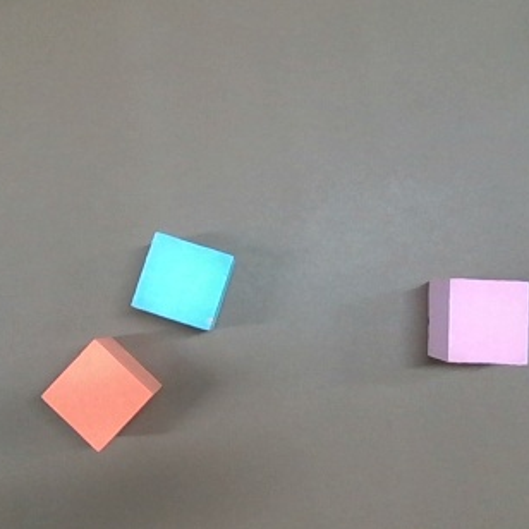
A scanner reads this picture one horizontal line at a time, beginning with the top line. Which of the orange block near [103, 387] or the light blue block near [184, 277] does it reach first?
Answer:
the light blue block
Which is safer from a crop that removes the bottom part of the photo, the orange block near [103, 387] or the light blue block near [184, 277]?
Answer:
the light blue block
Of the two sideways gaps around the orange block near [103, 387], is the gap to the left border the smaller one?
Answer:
yes
